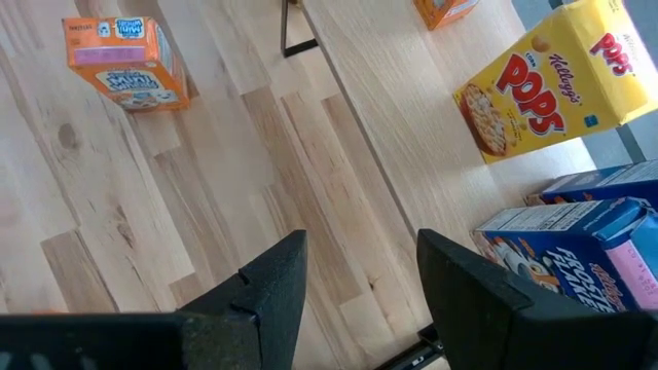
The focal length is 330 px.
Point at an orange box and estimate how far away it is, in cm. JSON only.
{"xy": [119, 54], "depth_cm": 28.1}
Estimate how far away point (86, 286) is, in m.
0.362
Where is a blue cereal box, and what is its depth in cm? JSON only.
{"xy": [570, 245], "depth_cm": 19.1}
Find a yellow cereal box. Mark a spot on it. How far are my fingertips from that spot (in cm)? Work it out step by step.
Where the fingertips would meet: pixel (367, 242), depth ≈ 10.9 cm
Yellow cereal box: pixel (570, 83), depth ≈ 19.9 cm
Forward = object depth − fingertip depth = 19.9 − 10.9 = 9.0 cm
Right of the fingertips ≈ 13.1 cm
Down from the fingertips ≈ -8.0 cm
Total distance = √(forward² + right² + down²) = √(9.0² + 13.1² + (-8.0)²) = 17.8 cm
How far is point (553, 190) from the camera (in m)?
0.275
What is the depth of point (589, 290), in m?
0.192
